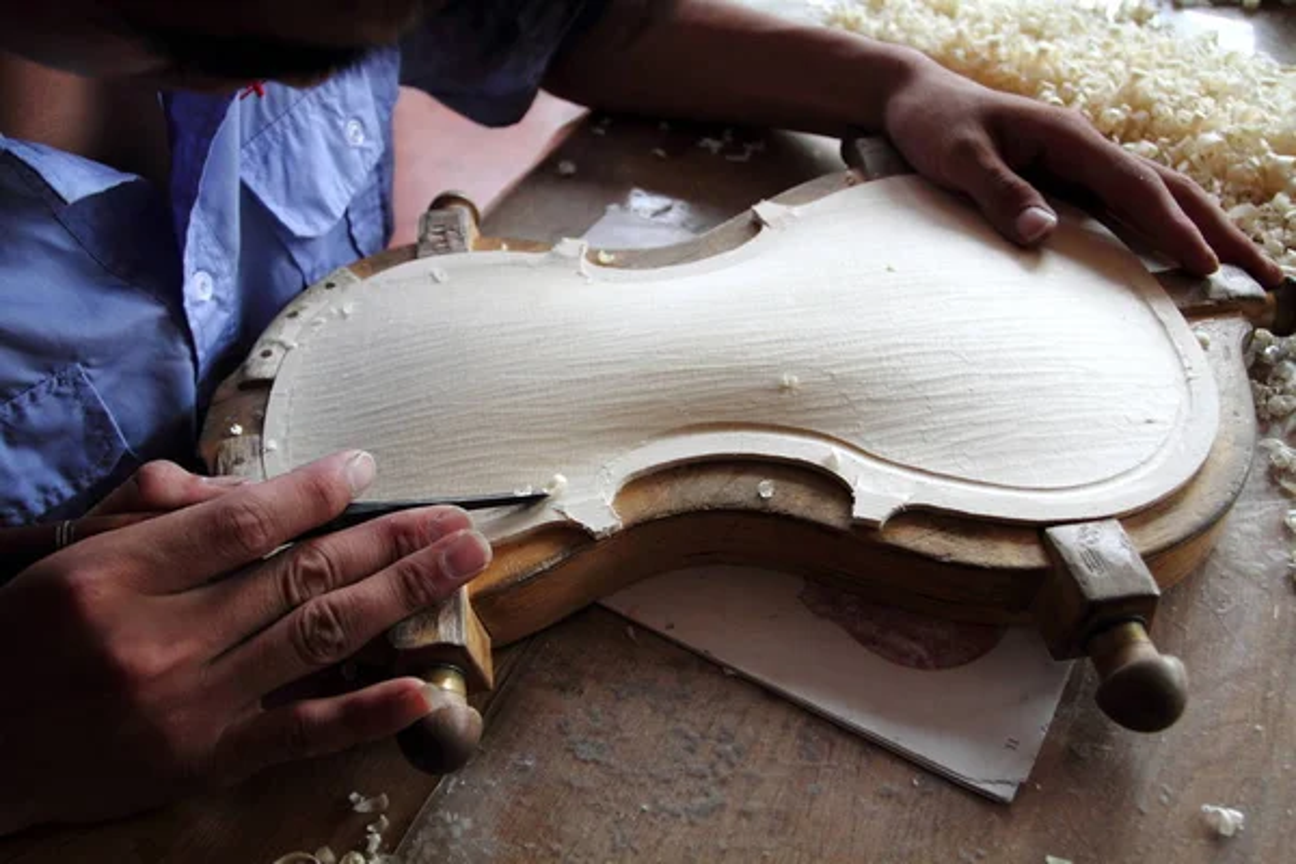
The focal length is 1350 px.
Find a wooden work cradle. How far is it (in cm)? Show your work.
Location: (808, 506)
Opposite edges: (212, 420), (1232, 497)
Size in pixels = √((1232 − 212)² + (497 − 420)²) = 1023 px
Actual size ≈ 38.2 cm
Depth = focal length × actual size ÷ size in pixels = 1350 × 38.2 ÷ 1023 = 50.4 cm
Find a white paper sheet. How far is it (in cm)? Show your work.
Location: (865, 683)
Opposite edges: (631, 588), (1042, 735)
Size in pixels = √((1042 − 631)² + (735 − 588)²) = 436 px
Actual size ≈ 16.2 cm
Depth = focal length × actual size ÷ size in pixels = 1350 × 16.2 ÷ 436 = 50.2 cm
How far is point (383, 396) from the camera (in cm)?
52.8
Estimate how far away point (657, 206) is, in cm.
69.3
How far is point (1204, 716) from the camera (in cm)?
49.0
